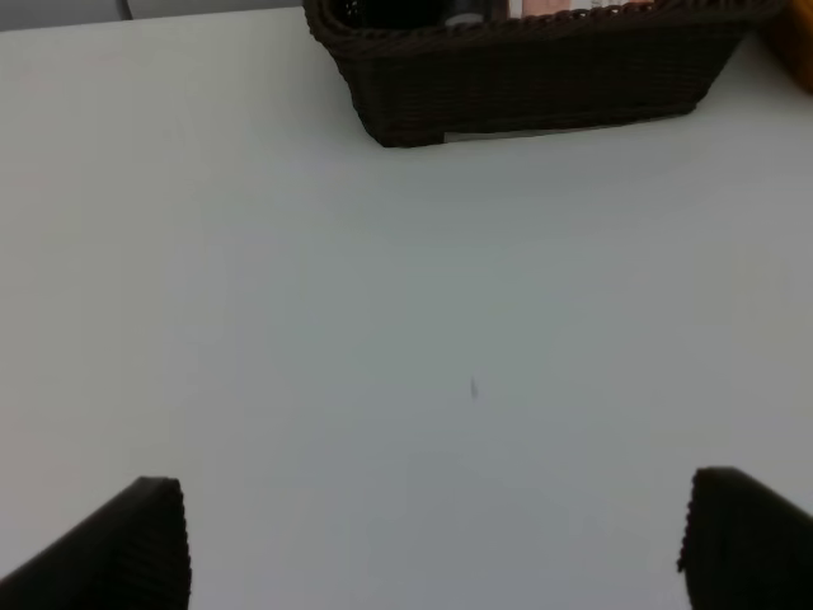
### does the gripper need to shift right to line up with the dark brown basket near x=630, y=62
yes

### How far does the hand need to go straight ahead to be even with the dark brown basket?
The axial distance from the jaws to the dark brown basket is 40.2cm.

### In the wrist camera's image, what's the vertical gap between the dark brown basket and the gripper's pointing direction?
In tool coordinates, the vertical delta from the gripper's pointing axis to the dark brown basket is 2.8cm up.

